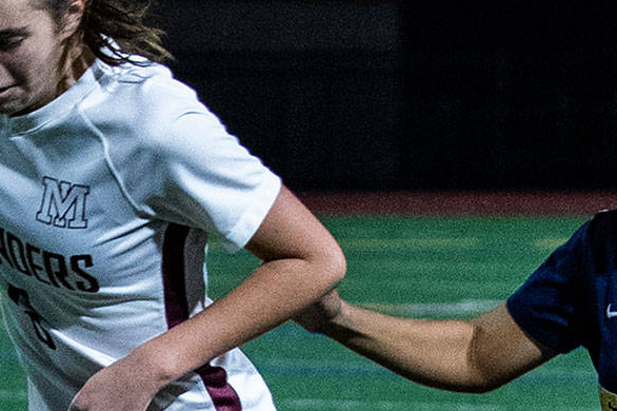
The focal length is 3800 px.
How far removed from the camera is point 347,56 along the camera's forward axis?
198 ft

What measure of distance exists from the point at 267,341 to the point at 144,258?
71.2ft

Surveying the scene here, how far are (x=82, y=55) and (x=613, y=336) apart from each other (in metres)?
1.11

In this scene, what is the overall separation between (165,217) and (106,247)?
125mm

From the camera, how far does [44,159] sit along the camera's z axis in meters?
6.76

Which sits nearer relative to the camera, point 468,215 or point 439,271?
point 439,271

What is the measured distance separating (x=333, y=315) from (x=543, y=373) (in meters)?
18.0

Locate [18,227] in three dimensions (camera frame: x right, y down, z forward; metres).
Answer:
(-0.52, 0.04, 6.79)

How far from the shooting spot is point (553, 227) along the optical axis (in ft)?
160

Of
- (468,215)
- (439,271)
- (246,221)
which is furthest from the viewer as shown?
(468,215)

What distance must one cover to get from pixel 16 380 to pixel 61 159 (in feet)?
57.7

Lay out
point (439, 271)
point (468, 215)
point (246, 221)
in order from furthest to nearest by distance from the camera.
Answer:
point (468, 215) > point (439, 271) > point (246, 221)

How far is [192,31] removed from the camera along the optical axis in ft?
203

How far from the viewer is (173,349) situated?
6.46m

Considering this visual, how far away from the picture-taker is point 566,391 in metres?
23.5

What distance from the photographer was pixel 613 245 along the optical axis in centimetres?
678

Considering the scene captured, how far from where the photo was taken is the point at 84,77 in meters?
6.74

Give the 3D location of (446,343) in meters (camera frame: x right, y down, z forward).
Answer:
(0.27, 0.27, 7.39)

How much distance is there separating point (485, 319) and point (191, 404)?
28.9 inches

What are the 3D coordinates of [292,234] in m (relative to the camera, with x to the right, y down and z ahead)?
(-0.03, 0.05, 6.58)

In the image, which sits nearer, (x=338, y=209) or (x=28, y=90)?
(x=28, y=90)

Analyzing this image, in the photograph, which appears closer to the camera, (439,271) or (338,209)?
(439,271)

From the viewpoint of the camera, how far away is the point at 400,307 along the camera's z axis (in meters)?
30.8
